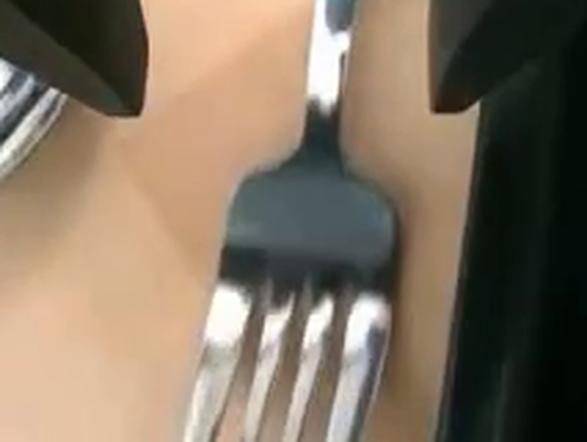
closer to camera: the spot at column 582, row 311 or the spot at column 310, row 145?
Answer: spot at column 582, row 311
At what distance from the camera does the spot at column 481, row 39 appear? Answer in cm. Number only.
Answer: 8.3
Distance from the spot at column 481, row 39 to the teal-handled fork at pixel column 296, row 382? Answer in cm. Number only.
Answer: 7.1
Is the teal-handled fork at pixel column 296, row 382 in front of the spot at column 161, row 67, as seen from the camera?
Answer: Yes.
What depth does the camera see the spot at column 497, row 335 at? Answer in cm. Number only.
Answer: 11.9
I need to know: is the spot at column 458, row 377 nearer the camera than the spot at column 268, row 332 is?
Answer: Yes.
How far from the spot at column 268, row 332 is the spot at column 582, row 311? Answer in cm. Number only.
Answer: 4.8
